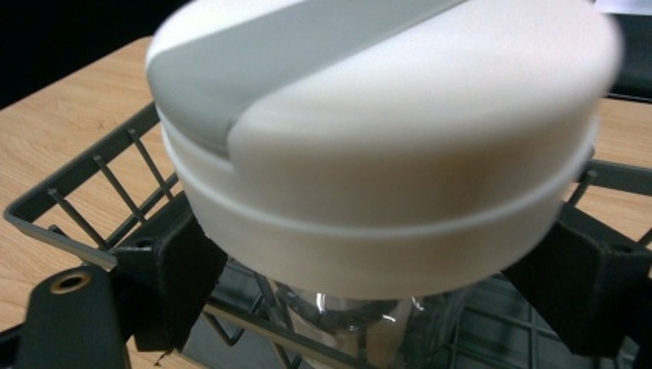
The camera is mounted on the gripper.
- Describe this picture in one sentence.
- A clear container with a white and grey lid is between the black jaws of a gripper, above a dark wire basket on a light wooden table.
- Camera-to-table near [69, 116] range? Tell me briefly.
- Depth: 354mm.
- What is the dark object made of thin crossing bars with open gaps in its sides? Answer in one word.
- Basket
- Can you tell how far the spot at pixel [156, 236] is from the camera? Answer in a sentence.
- That's 66mm.
- How much more distant than the spot at pixel [216, 348] is the spot at pixel [136, 165]? Tell me briefly.
- About 117mm further away.
